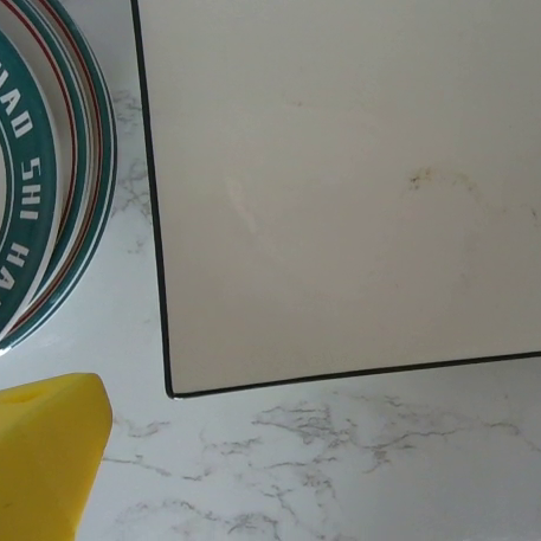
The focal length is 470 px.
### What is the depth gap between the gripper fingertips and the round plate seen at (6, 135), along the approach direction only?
About 116 millimeters.

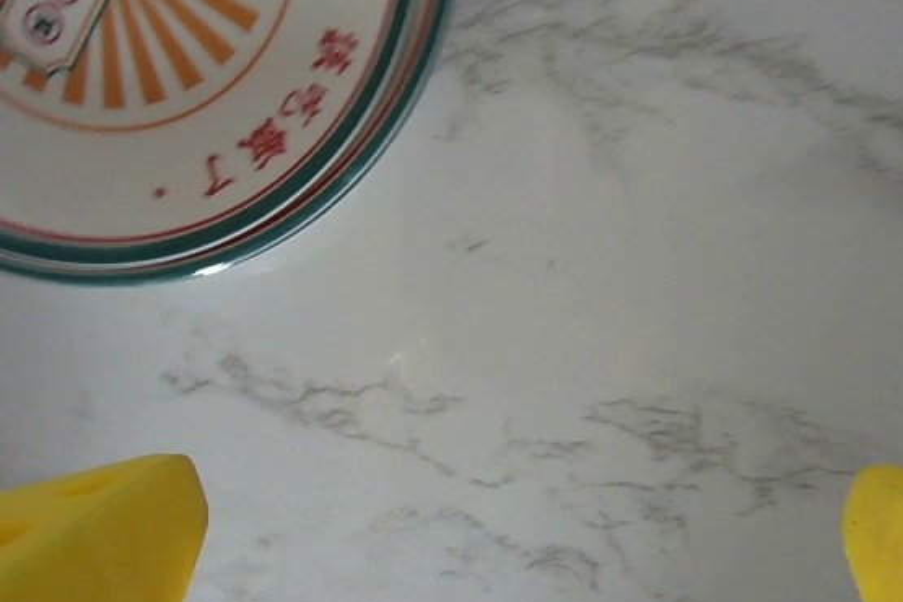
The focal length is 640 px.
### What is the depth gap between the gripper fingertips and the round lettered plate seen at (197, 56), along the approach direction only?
About 125 millimeters.

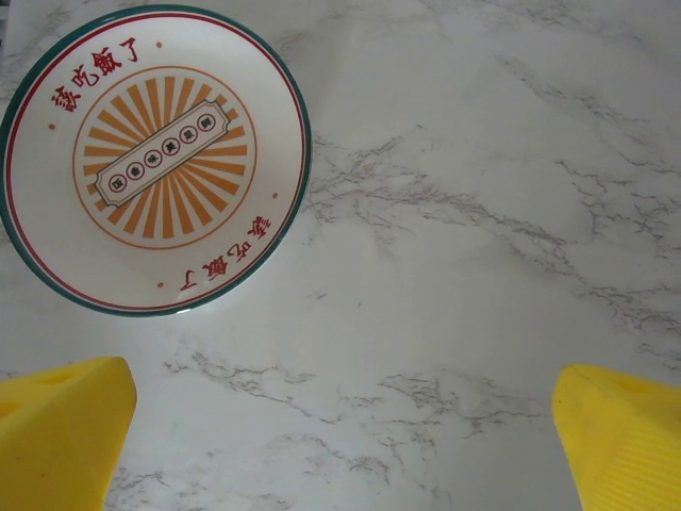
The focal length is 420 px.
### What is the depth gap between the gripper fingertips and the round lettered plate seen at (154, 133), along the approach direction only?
About 212 millimeters.

